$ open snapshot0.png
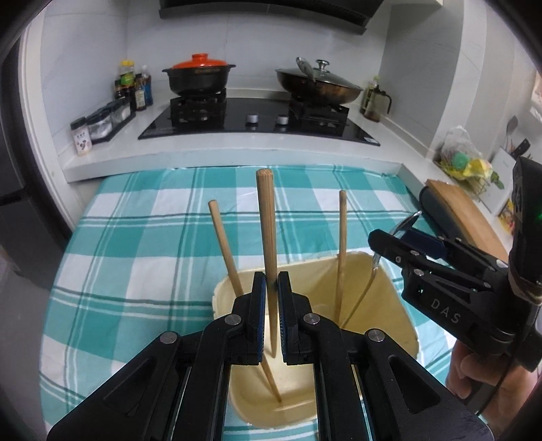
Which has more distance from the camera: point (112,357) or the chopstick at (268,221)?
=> point (112,357)
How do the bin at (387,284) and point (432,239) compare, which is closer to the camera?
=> point (432,239)
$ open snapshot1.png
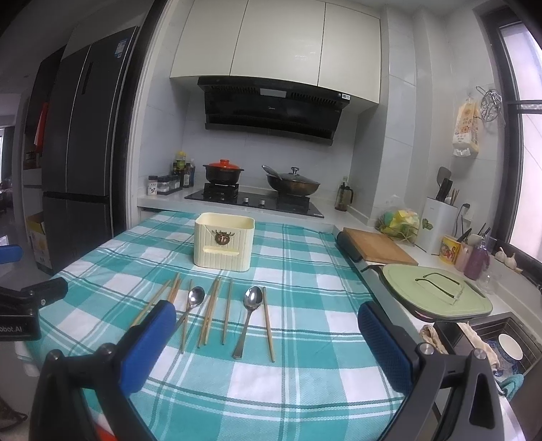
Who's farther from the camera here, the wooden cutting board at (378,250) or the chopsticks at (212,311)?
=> the wooden cutting board
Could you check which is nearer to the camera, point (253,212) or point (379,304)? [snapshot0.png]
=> point (379,304)
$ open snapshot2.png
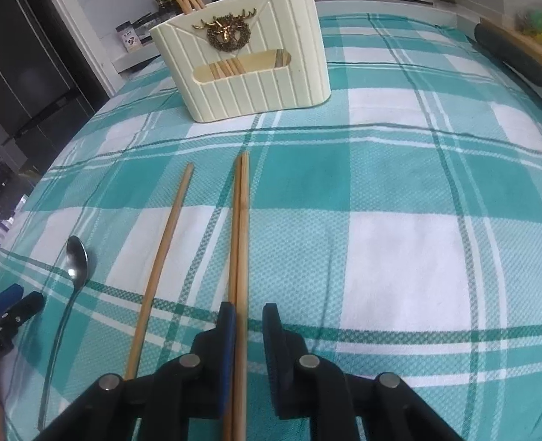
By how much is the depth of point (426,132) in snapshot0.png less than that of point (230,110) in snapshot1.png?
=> 69.0 cm
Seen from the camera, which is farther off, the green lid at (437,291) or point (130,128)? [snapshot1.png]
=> point (130,128)
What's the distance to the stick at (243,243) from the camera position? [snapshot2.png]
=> 16.2 cm
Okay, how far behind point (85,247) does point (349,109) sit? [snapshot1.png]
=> 31.2 cm
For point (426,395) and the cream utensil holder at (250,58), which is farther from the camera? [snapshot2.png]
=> the cream utensil holder at (250,58)
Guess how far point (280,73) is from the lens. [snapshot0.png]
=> 56.4 cm
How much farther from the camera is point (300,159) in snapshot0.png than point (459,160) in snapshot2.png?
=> 32.8 cm
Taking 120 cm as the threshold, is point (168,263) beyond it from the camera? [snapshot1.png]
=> no
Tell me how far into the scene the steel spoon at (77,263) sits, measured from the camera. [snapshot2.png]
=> 17.5 cm
